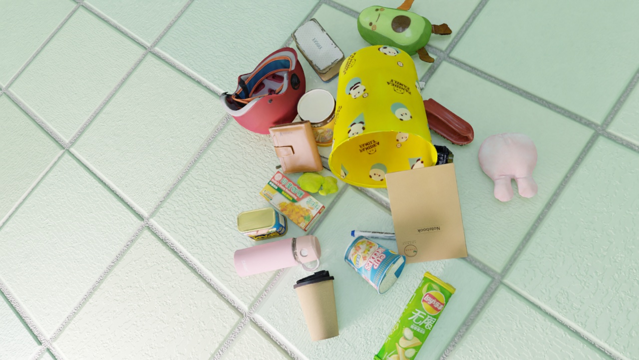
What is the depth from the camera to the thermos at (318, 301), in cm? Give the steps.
Edges: (311, 274), (332, 337)
Actual size across the line of sight ≈ 14.6 cm
Size in pixels = √((332 − 311)² + (337 − 274)²) = 66 px
Focal length ≈ 460 px
Distance from the camera = focal length × actual size / size in pixels = 460 × 14.6 / 66 = 101.8 cm
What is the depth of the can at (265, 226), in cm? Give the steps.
Edges: (237, 229), (286, 219)
Actual size across the line of sight ≈ 12.0 cm
Size in pixels = √((286 − 237)² + (229 − 219)²) = 50 px
Distance from the camera = focal length × actual size / size in pixels = 460 × 12.0 / 50 = 110.4 cm
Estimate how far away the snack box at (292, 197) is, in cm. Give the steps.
Edges: (268, 182), (315, 219)
Actual size across the line of sight ≈ 14.8 cm
Size in pixels = √((315 − 268)² + (219 − 182)²) = 60 px
Distance from the camera = focal length × actual size / size in pixels = 460 × 14.8 / 60 = 113.5 cm
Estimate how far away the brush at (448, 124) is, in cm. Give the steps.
Edges: (424, 106), (473, 139)
Actual size across the line of sight ≈ 13.7 cm
Size in pixels = √((473 − 424)² + (139 − 106)²) = 59 px
Distance from the camera = focal length × actual size / size in pixels = 460 × 13.7 / 59 = 106.8 cm
